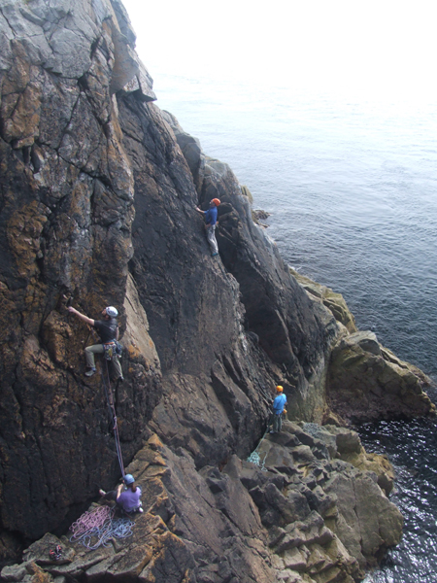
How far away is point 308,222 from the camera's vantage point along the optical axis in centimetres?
6181

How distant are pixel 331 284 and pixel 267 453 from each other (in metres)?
26.8

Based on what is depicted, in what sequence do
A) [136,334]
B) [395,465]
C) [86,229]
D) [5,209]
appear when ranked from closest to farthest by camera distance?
[5,209] < [86,229] < [136,334] < [395,465]

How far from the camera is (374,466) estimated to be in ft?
83.5

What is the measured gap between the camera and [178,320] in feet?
63.7

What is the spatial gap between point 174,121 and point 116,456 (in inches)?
633

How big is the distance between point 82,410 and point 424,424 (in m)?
24.9

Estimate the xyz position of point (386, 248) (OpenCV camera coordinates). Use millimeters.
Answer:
(19475, -4995, 54375)

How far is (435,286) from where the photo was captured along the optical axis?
45.9 meters

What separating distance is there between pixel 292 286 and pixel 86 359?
18327 millimetres

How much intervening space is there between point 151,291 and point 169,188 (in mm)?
4456

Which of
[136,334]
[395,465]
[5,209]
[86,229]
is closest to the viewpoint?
[5,209]

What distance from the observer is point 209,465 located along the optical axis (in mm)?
18266

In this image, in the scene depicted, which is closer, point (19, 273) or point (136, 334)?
point (19, 273)

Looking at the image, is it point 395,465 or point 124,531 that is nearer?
point 124,531

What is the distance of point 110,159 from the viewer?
46.9ft

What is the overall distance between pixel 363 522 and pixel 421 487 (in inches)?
231

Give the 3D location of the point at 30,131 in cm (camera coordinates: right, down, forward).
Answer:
(-467, -397, 1170)

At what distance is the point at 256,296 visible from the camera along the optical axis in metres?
26.1

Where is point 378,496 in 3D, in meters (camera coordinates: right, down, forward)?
(7.60, 9.72, 22.38)

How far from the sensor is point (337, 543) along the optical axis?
19.3 meters

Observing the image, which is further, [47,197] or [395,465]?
[395,465]

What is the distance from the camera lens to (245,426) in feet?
70.1
